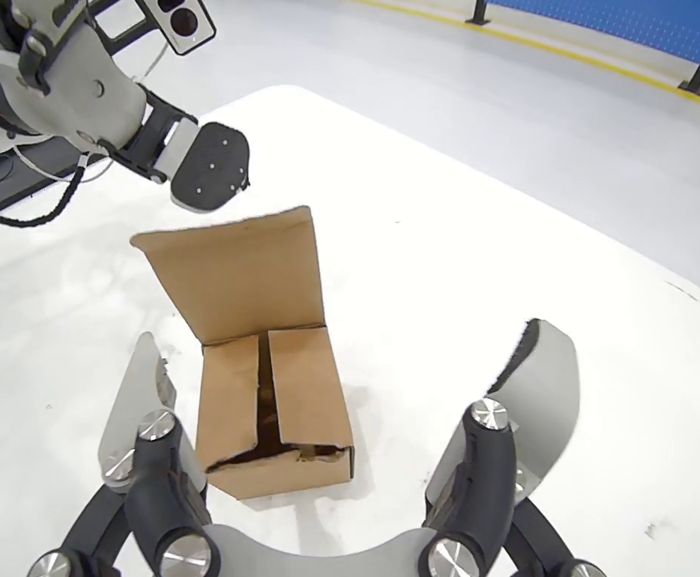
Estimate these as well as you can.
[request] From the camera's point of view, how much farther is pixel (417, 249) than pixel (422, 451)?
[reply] ~123 millimetres
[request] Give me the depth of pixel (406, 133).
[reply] ~1681 millimetres
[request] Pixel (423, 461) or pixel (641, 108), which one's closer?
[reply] Pixel (423, 461)
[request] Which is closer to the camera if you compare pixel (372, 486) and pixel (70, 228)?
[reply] Pixel (372, 486)
